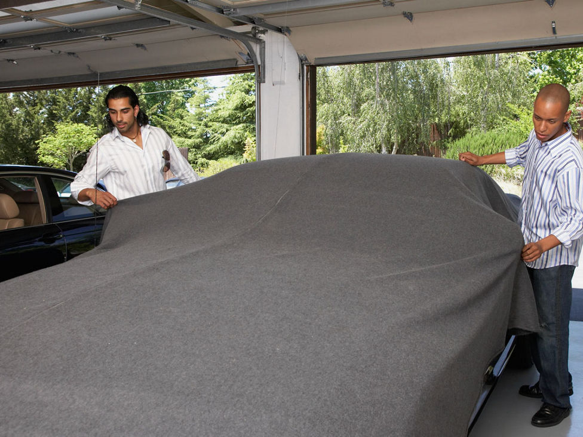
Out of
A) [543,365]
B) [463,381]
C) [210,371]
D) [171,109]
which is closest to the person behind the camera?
[210,371]

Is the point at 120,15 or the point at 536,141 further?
the point at 120,15

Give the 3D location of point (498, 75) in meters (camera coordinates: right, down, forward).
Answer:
(4.91, -3.40, 13.80)

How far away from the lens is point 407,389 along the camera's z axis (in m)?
1.45

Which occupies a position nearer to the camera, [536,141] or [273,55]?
[536,141]

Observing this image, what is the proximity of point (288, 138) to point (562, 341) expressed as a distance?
16.7 ft

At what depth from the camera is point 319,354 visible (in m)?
1.52

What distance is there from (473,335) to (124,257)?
139cm

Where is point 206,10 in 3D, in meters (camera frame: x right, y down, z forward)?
(-0.87, -2.13, 6.10)

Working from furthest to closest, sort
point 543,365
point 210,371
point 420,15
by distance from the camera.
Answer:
point 420,15, point 543,365, point 210,371

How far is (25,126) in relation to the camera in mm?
22381

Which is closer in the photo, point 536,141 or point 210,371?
point 210,371

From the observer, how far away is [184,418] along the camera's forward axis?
1.30 m

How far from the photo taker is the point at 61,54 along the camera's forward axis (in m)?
8.94

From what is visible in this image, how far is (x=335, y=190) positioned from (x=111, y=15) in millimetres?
5113

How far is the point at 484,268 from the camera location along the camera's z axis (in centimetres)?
216

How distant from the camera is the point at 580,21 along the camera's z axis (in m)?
5.57

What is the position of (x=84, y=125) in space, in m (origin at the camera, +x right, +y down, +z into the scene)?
(-7.25, -3.26, 21.11)

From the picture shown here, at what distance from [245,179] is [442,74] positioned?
11674 millimetres

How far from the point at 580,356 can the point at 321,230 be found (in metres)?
2.52

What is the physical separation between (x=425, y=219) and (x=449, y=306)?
1.98 ft

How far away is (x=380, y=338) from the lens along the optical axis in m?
1.61

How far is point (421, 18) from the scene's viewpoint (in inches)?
245
